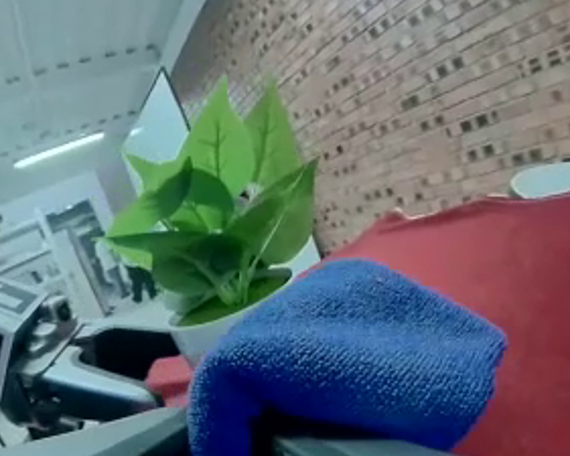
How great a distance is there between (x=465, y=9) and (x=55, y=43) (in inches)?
132.77

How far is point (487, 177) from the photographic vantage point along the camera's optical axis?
4.376 ft

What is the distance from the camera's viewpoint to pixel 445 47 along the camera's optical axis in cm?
124.6

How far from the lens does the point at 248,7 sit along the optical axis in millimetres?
1972

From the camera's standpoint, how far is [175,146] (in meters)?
1.757

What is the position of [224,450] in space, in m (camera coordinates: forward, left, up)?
(0.089, 0.018, -0.077)

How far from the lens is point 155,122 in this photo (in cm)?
183.2

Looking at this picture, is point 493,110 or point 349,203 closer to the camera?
point 493,110

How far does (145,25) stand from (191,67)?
2.799ft

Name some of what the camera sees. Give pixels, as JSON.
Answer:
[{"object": "blue cloth", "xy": [333, 353]}]

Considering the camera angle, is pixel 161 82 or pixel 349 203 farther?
pixel 349 203

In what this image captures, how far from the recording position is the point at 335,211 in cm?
215.0

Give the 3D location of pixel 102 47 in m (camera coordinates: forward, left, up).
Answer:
(2.812, 1.945, 2.095)

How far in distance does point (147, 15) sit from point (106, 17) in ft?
1.478

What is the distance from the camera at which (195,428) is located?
88 mm

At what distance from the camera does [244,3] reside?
6.509ft

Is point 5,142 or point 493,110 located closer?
point 493,110

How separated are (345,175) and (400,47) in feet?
2.648
